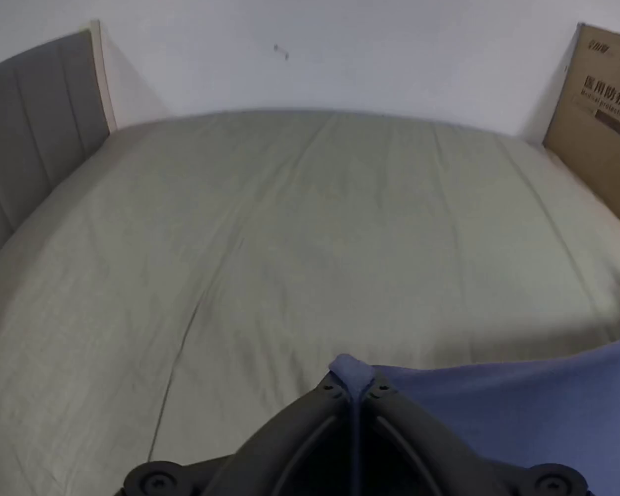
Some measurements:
### distance from camera to pixel x=556, y=286 (inches)? Digits only.
10.9

### Which is more close to camera, pixel x=275, y=274 or pixel x=130, y=374?
pixel x=130, y=374

### How far is pixel x=269, y=438 from pixel x=556, y=286 (inches)? Digits only.
15.8

### Of pixel x=252, y=44 and pixel x=252, y=380, which sits deeper in the scene?
pixel x=252, y=44

### In this image, which is closer: pixel x=269, y=438 or pixel x=226, y=180?
pixel x=269, y=438

### How far from pixel x=252, y=44 is pixel x=275, y=274 (inches)? Digits only.
26.9

### What is the true 3D distance from pixel x=226, y=180 to pixel x=130, y=374 (inches)? Digits only.
13.1

